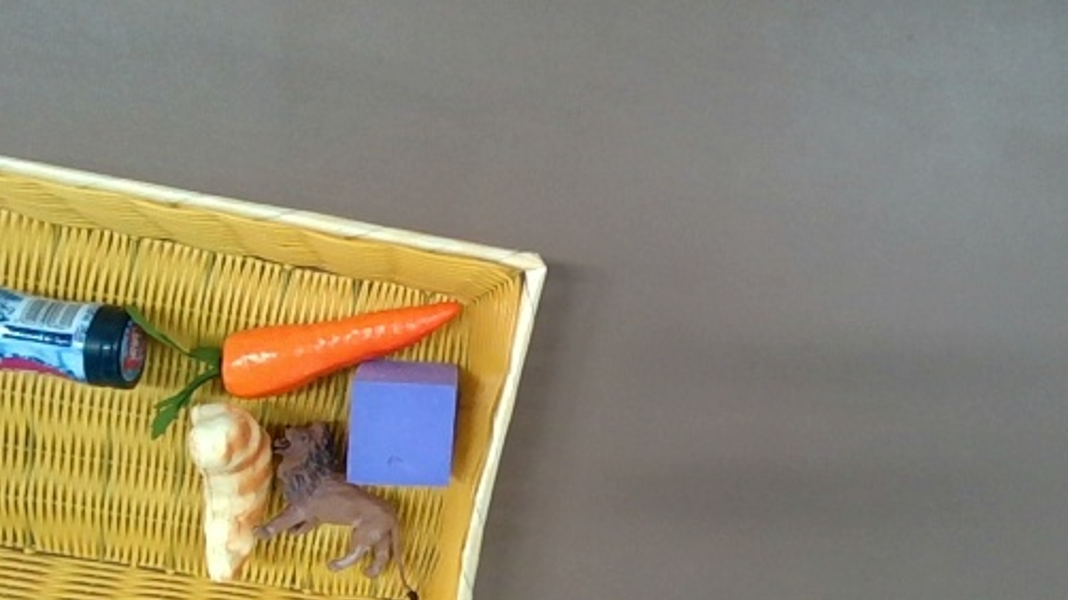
gripper aperture needed for the purple block seen at (403, 411)? Answer: 5.8 centimeters
Give the 3D distance separating the yellow basket seen at (52, 518) and the purple block seen at (403, 411). Answer: 25.7 centimeters
Report the depth value at the purple block seen at (403, 411). Answer: 47.3 centimeters
